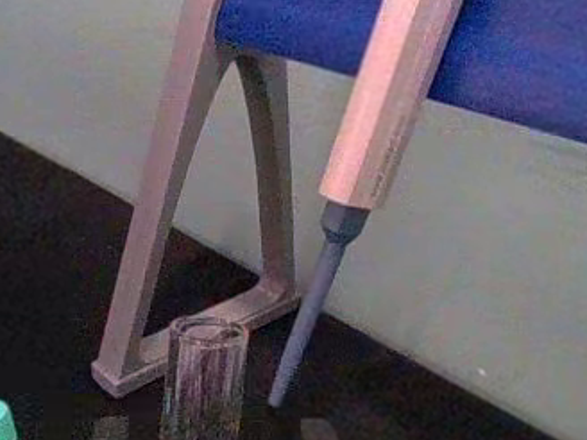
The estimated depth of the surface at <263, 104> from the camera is 41 centimeters.
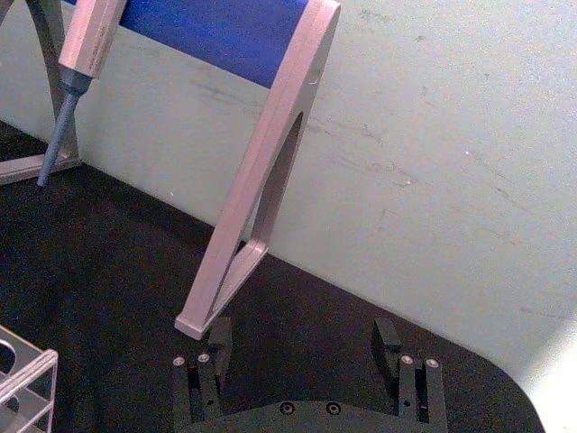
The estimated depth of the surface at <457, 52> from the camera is 33 centimeters.
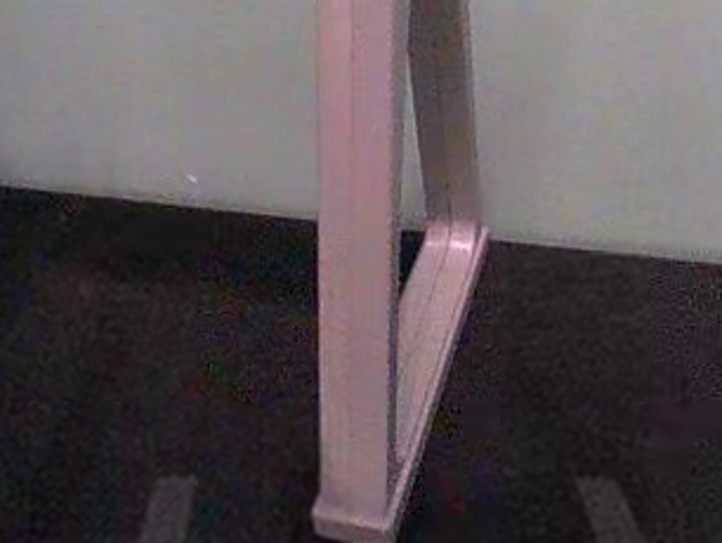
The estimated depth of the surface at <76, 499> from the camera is 31 centimeters.
